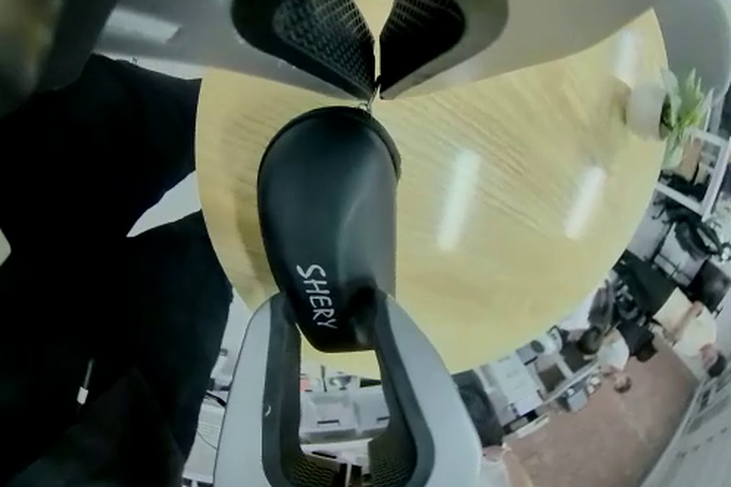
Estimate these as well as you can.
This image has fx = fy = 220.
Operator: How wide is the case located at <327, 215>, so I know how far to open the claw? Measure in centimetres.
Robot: Approximately 6.6 cm.
